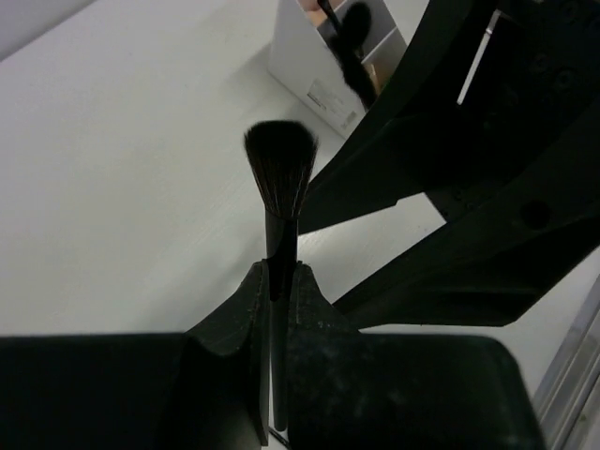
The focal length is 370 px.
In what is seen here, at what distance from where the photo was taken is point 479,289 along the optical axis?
0.133 meters

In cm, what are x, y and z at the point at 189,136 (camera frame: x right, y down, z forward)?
(-12.8, -10.0, 41.2)

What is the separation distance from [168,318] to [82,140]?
0.208 meters

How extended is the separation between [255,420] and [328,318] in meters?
0.028

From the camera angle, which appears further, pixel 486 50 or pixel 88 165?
pixel 88 165

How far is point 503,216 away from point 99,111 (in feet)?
1.373

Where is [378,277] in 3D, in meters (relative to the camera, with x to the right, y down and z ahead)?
(0.026, 0.018, 0.127)

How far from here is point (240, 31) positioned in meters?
0.455

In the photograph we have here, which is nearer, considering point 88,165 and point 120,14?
point 88,165

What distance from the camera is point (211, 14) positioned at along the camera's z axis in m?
0.451

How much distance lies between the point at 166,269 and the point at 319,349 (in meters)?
0.372

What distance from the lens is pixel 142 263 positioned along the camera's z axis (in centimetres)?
37.2

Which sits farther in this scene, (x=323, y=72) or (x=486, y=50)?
(x=323, y=72)

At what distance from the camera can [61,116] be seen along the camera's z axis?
38.3 centimetres

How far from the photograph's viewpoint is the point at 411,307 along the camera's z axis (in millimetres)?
144

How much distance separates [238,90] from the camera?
0.438 metres

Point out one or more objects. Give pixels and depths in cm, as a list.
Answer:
- brush (279, 179): 11.6 cm
- translucent white compartment box (323, 79): 38.2 cm

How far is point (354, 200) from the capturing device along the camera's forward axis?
0.172 meters
